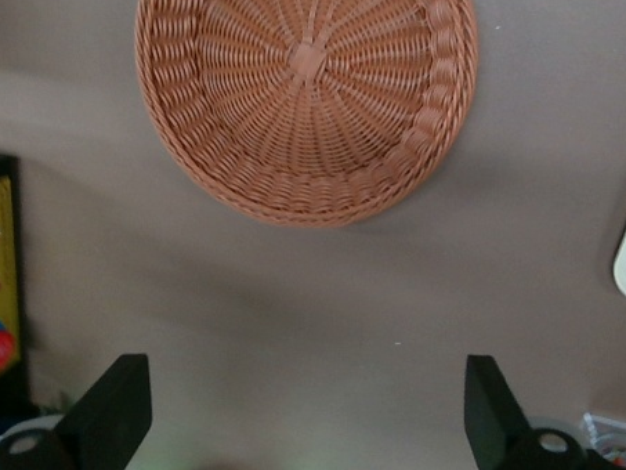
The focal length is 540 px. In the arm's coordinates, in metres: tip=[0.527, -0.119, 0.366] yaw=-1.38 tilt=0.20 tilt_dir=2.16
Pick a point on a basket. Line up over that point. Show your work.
Basket: at (307, 28)
Where the gripper would land: (402, 163)
Offset right in the image ≈ -0.088 m
Offset up in the image ≈ 0.117 m
Image right, in the arm's axes = (cos(yaw), sin(yaw)) = (cos(-1.38), sin(-1.38)) = (0.190, -0.982)
Image up, in the arm's axes = (-sin(yaw), cos(yaw)) = (0.982, 0.190)
Move = offset right * image right + offset up * image up = -0.088 * (0.190, -0.982) + 0.117 * (0.982, 0.190) = (0.098, 0.109) m
New position = tip + move = (0.527, -0.119) + (0.098, 0.109) = (0.625, -0.010) m
Distance to move = sqrt(0.098^2 + 0.109^2) = 0.147 m
Already lined up (within 0.02 m)? 0.147 >= 0.02, so no
